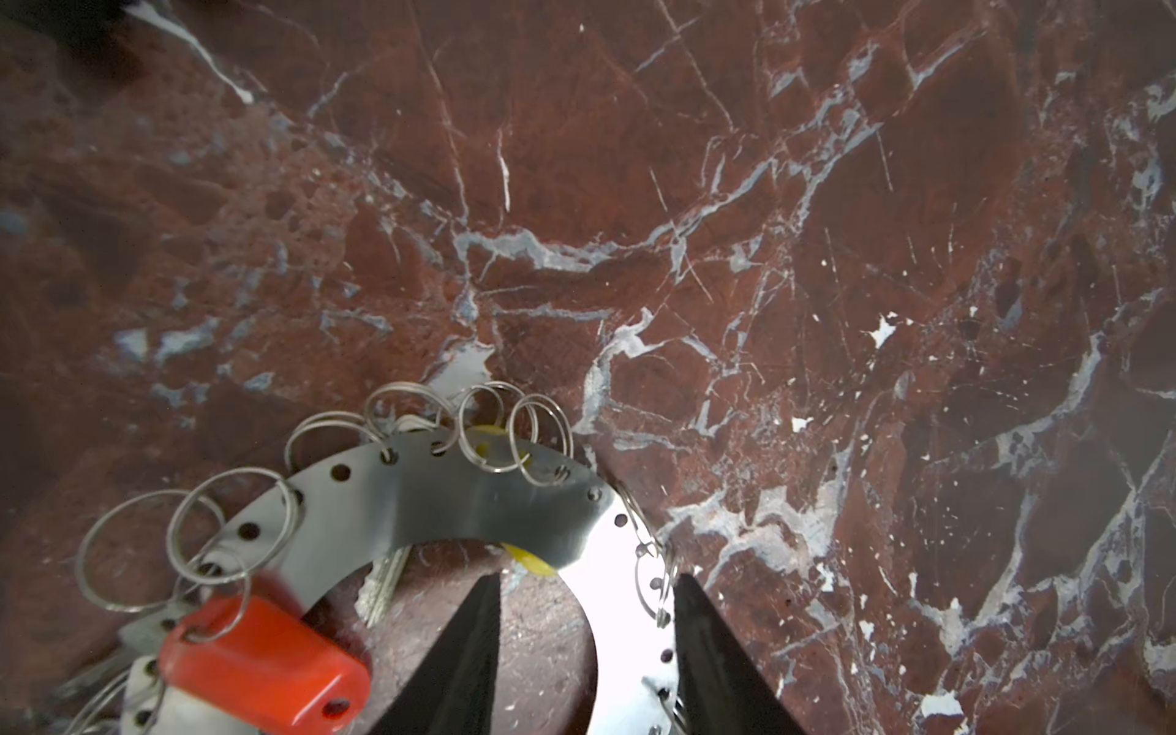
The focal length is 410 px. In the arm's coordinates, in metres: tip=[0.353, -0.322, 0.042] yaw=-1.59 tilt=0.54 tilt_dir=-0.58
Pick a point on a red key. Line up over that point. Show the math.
Red key: at (275, 675)
Going straight down, the gripper lands at: (556, 556)
Gap right in the picture: about -0.068 m
Gap up in the picture: about -0.016 m
Picture right, in the arm's axes = (cos(yaw), sin(yaw)) = (cos(-1.59), sin(-1.59)) = (-0.019, -1.000)
Picture up, in the arm's axes = (-sin(yaw), cos(yaw)) = (1.000, -0.019)
Move = gap right * picture right + gap up * picture up = -0.068 * (-0.019, -1.000) + (-0.016) * (1.000, -0.019) = (-0.015, 0.068) m
Target = tip + move = (0.353, -0.322) + (-0.015, 0.068) = (0.338, -0.254) m
Length of the move = sqrt((-0.015)^2 + 0.068^2) = 0.070 m
Lined up before the move (within 0.02 m)? 0.070 >= 0.02, so no
